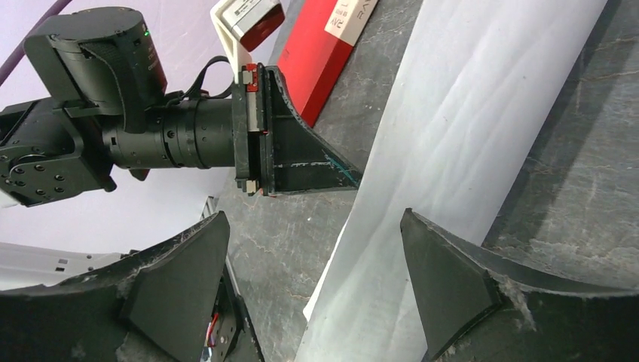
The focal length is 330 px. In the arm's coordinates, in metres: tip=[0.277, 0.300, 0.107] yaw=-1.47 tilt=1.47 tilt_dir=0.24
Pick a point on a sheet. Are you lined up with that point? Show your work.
Sheet: at (493, 49)
Going straight down, the gripper lands at: (354, 229)
Error right in the image ~ 0.081 m
Error up in the image ~ 0.060 m
Image right, in the arm's axes = (cos(yaw), sin(yaw)) = (cos(-1.47), sin(-1.47)) = (0.101, -0.995)
Image up, in the arm's axes = (-sin(yaw), cos(yaw)) = (0.995, 0.101)
Move = error right * image right + error up * image up = 0.081 * (0.101, -0.995) + 0.060 * (0.995, 0.101) = (0.068, -0.075) m
Target = tip + move = (0.277, 0.300) + (0.068, -0.075) = (0.345, 0.225) m
Length of the move = sqrt(0.068**2 + (-0.075)**2) = 0.101 m
Lined up (within 0.02 m)? 0.101 >= 0.02, so no
